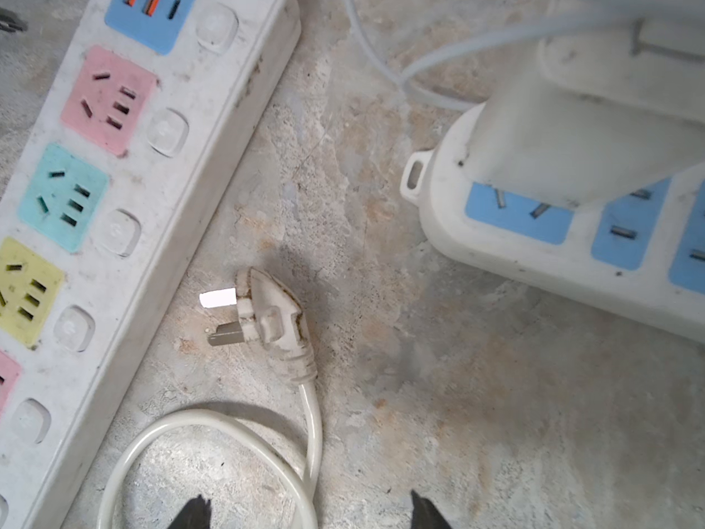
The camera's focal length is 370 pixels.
### If this image is rotated 90 degrees clockwise, would the white adapter @ <602, 120> end up below or above the gripper?
A) above
B) below
B

### Tallying items from right to left across the image, does the white three-pin plug @ <268, 323> get tallied before the white adapter @ <602, 120>?
A) yes
B) no
B

### If they were matching objects, which would take up fewer pixels in this wrist-camera shot, the long white power strip @ <196, 120> or the white adapter @ <602, 120>?
A) the white adapter
B) the long white power strip
B

### Towing the white adapter @ <602, 120> and the long white power strip @ <196, 120> away from the lens together, is the white adapter @ <602, 120> the trailing one?
A) yes
B) no
A

### For someone behind the camera facing the same way, is the long white power strip @ <196, 120> on their right-hand side?
A) no
B) yes
A

